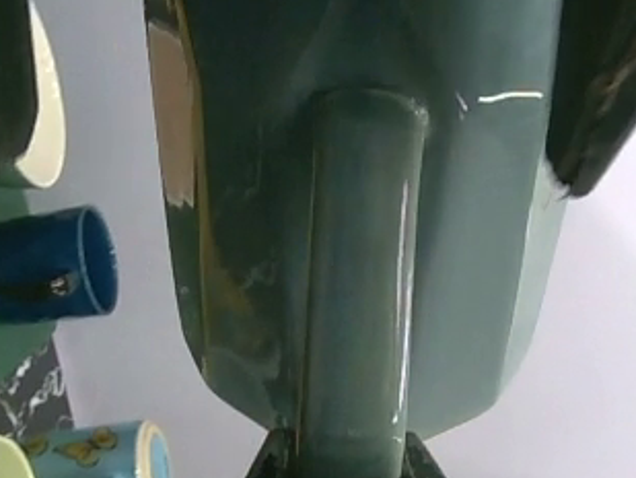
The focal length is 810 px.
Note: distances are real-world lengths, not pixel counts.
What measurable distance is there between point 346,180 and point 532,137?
3.0 centimetres

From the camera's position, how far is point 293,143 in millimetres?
121

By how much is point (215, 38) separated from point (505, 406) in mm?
732

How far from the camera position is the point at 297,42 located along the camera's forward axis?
115mm

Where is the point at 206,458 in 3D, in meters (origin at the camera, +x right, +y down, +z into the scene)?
(-0.113, 0.223, 0.807)

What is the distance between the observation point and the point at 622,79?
80mm

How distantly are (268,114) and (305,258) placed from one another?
2.3cm

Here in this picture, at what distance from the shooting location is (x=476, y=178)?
0.398 ft

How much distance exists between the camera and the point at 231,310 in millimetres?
138

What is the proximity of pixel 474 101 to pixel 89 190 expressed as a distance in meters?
0.688

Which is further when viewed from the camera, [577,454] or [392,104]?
[577,454]

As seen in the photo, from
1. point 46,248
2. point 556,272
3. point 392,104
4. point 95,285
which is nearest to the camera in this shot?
point 392,104

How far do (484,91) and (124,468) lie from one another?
0.536m

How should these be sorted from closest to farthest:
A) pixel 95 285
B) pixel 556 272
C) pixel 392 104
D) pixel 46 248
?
pixel 392 104 → pixel 46 248 → pixel 95 285 → pixel 556 272

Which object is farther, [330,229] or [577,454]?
[577,454]

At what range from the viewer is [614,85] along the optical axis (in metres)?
0.081

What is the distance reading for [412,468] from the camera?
11.4 cm

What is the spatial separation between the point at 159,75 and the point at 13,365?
1.952 feet

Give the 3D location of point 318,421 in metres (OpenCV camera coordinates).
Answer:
(0.000, 0.026, 0.111)

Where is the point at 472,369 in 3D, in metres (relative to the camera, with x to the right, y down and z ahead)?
(0.028, 0.024, 0.145)

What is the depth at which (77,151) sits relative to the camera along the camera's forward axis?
0.755m

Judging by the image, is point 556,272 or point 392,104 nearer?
point 392,104

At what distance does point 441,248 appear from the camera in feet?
0.417
